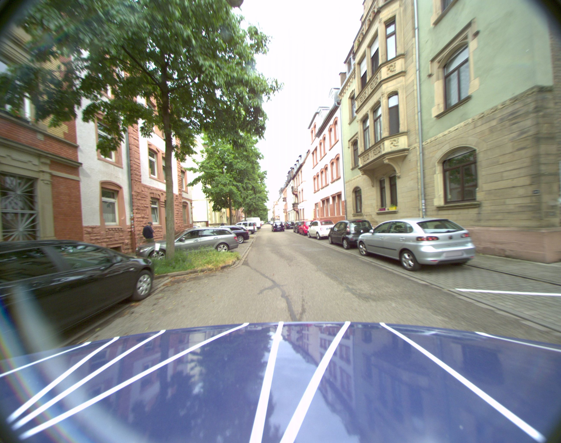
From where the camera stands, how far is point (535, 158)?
16.8ft

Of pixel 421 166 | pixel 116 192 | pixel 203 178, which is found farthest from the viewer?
pixel 203 178

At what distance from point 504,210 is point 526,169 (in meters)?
1.20

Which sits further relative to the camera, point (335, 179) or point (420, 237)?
point (335, 179)

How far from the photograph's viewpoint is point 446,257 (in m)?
4.87

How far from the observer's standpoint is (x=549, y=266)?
16.4 feet

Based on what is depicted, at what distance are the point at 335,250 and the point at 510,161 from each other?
6.80m

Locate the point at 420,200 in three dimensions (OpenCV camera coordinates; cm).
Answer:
(615, -102, 874)

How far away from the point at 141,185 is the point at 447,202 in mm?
16247

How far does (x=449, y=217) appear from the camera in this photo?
25.1 feet

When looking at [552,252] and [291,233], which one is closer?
[552,252]

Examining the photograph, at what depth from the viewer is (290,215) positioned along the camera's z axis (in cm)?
5447

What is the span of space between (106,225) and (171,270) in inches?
269

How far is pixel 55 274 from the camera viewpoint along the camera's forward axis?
2730mm

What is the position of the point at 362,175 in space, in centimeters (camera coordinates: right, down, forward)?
(502, -299, 1227)

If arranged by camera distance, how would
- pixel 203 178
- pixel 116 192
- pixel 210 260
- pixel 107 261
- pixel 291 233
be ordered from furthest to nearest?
pixel 291 233 → pixel 203 178 → pixel 116 192 → pixel 210 260 → pixel 107 261

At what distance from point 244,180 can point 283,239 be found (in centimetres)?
775

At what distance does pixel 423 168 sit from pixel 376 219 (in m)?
4.23

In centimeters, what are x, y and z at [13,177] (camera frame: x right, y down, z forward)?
(-853, -149, 628)

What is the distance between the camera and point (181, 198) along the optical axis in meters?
18.4

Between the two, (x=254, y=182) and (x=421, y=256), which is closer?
(x=421, y=256)

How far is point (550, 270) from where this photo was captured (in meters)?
4.84

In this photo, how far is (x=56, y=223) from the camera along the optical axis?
294 inches
